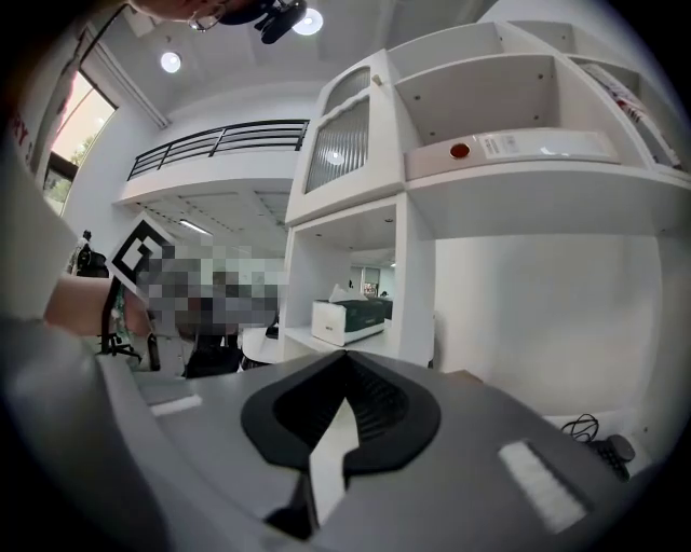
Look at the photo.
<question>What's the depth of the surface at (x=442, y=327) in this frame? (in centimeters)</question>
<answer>105 cm</answer>
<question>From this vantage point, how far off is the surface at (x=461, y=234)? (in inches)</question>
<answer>13 in</answer>
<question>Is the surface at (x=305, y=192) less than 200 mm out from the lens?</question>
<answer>no</answer>
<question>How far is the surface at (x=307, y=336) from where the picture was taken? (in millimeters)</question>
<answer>313 mm</answer>
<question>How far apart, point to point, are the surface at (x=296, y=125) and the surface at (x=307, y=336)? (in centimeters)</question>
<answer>306 cm</answer>
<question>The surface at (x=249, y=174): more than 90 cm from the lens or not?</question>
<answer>yes</answer>
